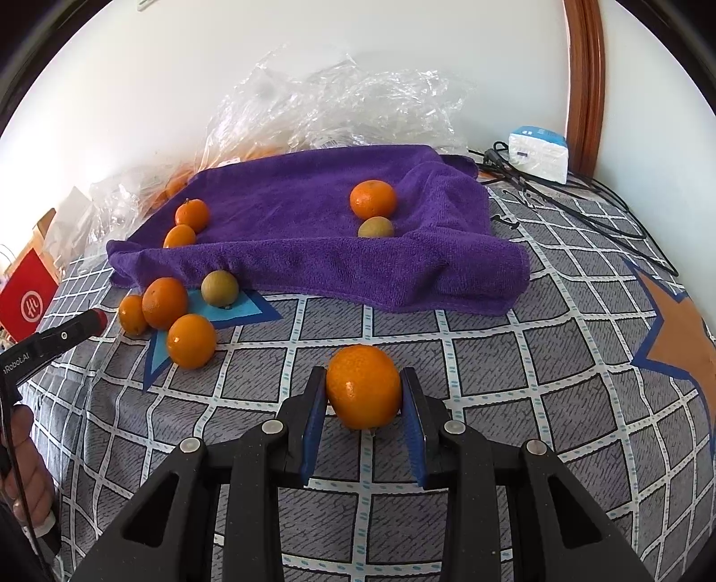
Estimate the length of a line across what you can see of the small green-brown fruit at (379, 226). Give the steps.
True size ≈ 2.4 cm
Endpoints: (359, 228), (393, 226)
Apparent size = √((393 - 359)² + (228 - 226)²) = 34 px
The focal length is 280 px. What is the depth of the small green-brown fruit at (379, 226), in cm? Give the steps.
Depth = focal length × true size / apparent size = 280 × 2.4 / 34 = 19.8 cm
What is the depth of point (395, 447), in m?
0.109
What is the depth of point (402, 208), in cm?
22.7
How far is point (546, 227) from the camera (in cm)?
20.7
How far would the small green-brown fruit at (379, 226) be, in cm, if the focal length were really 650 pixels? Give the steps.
Depth = focal length × true size / apparent size = 650 × 2.4 / 34 = 45.9 cm
